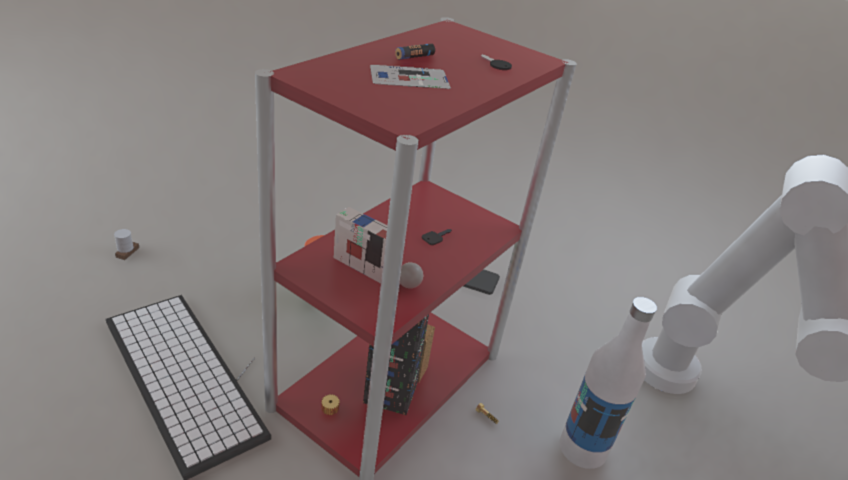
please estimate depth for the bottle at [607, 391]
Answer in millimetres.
884 mm
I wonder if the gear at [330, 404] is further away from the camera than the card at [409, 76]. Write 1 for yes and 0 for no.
1
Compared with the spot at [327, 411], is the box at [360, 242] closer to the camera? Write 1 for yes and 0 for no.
1
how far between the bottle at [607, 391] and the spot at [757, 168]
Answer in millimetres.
1349 mm
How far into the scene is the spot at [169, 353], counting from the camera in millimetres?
1038 mm
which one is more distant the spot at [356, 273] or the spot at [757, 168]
the spot at [757, 168]
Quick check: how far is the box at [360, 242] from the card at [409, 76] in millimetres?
222 mm
